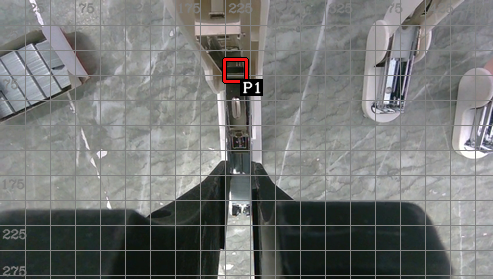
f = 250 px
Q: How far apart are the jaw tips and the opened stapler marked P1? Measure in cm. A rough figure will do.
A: 6 cm
